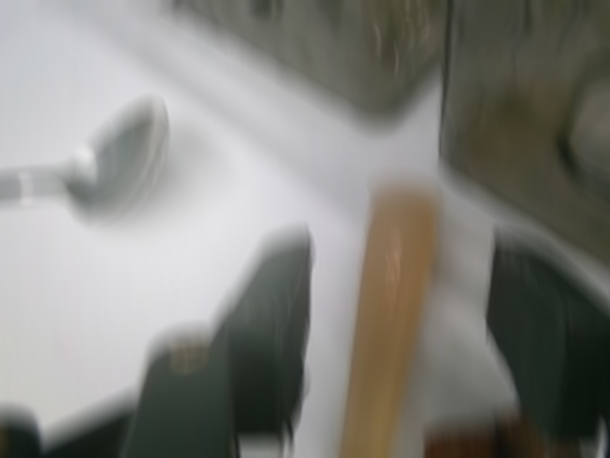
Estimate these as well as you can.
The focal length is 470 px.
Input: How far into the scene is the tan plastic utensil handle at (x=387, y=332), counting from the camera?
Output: 0.109 metres
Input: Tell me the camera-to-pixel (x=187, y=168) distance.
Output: 0.164 metres
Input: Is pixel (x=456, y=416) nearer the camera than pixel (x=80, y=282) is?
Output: Yes
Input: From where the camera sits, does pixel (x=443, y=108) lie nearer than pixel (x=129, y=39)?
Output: Yes
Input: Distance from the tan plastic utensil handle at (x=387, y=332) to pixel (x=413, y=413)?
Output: 0.022 metres
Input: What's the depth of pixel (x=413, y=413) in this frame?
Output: 0.111 metres
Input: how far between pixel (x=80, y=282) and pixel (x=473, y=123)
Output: 0.125 metres
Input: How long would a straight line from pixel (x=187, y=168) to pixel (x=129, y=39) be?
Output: 0.079 metres
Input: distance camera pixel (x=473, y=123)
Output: 0.110 metres
